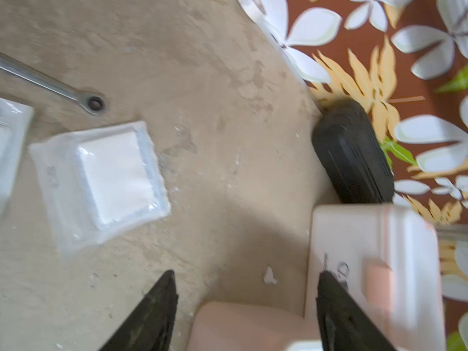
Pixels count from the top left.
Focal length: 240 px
how far in front of the tool tip is the white gauze packet seen at (100, 178), along the approach
(in m) No need to be exact.
=> Roughly 0.13 m
How far is the white gauze packet seen at (100, 178) displaced sideways from the gripper fingers, in m? No need to be exact.
=> Left 0.14 m
